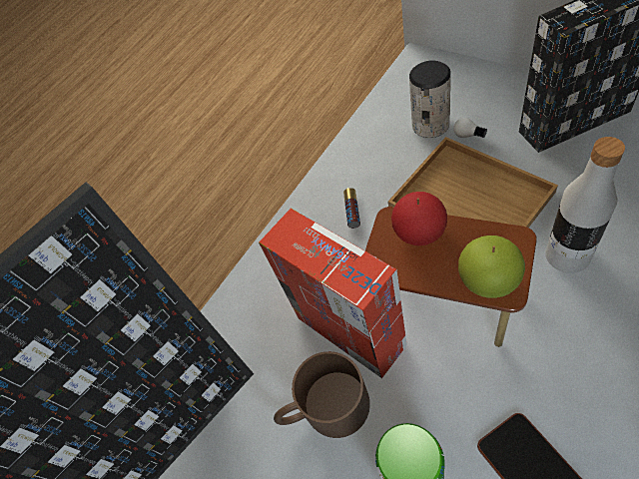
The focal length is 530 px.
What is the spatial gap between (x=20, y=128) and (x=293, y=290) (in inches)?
85.03

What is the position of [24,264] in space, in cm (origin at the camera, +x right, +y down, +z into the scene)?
(-19.0, 1.6, 33.3)

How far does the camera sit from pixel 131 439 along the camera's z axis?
1.712ft

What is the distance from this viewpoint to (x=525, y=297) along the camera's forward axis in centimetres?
62.3

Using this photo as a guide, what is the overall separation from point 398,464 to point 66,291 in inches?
15.39

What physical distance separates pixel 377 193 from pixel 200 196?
111.8cm

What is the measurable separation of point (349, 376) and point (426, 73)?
1.629 feet

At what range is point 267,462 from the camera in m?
0.702

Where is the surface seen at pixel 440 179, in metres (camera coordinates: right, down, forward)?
(0.203, -0.101, 0.897)

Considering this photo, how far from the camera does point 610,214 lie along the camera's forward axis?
659 mm

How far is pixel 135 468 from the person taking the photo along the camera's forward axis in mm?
554

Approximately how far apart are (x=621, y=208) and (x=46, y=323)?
78.7 cm

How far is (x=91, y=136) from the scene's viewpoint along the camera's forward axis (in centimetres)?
219.3

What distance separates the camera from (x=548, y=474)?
0.631 metres

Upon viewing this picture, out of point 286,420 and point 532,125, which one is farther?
point 532,125

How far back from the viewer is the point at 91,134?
2.200 m

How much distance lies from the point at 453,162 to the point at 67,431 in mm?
709

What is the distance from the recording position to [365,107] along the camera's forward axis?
3.369ft

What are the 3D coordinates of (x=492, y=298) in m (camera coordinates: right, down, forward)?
(0.202, 0.069, 0.629)
